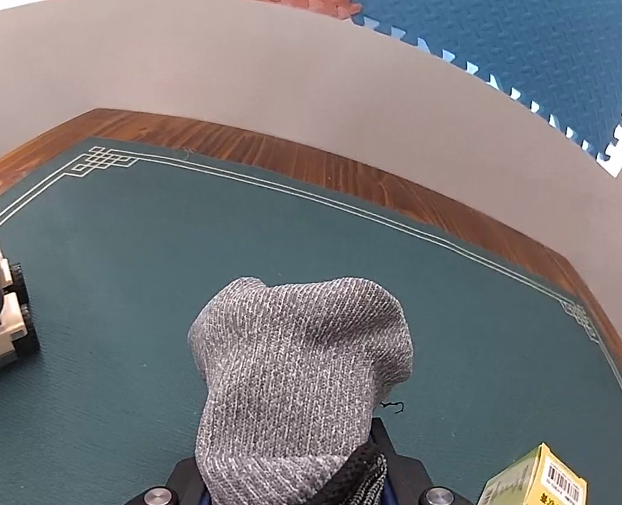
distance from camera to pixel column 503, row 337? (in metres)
Roughly 0.313 metres from the viewpoint.
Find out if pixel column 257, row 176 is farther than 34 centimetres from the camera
yes
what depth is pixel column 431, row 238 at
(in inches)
Pixel column 431, row 238 sits about 17.2 inches away.
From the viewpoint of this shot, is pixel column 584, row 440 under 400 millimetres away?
yes
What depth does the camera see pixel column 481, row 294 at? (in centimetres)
Its depth is about 36.7 centimetres.
